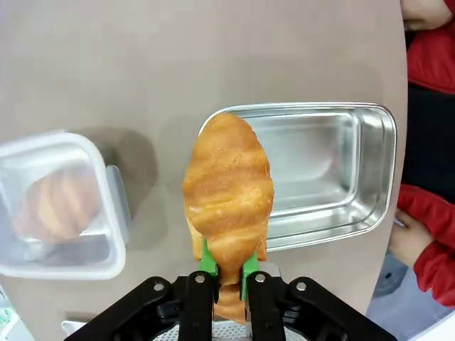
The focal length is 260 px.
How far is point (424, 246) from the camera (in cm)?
32.0
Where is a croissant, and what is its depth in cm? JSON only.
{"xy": [229, 187], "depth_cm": 11.9}
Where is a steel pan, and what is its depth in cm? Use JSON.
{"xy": [370, 171], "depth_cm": 24.8}
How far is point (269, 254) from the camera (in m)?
0.29
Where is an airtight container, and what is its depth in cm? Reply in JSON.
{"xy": [107, 263], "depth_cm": 20.7}
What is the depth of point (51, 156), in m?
0.22
